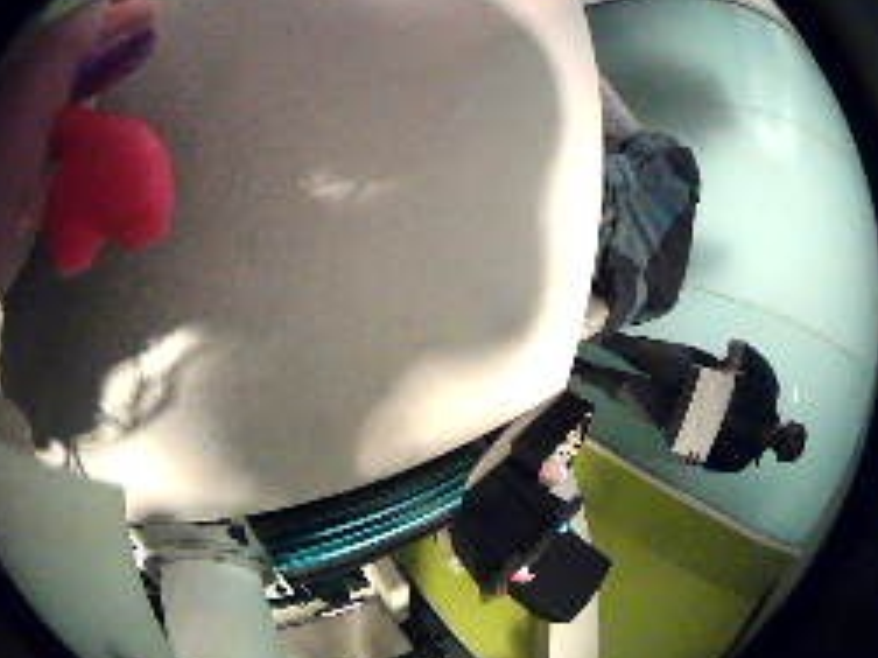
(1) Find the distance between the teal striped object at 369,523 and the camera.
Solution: Approx. 8.5 inches.
